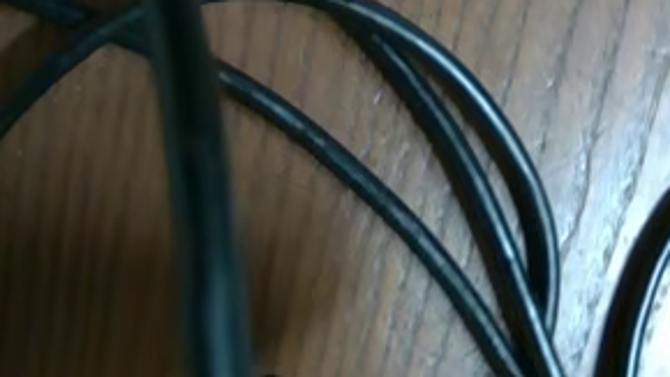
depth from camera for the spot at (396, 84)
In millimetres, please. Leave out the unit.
133

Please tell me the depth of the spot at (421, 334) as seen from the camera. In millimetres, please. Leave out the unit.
140

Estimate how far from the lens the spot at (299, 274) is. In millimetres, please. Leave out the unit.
139

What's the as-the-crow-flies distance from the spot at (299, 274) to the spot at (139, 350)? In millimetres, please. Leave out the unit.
32

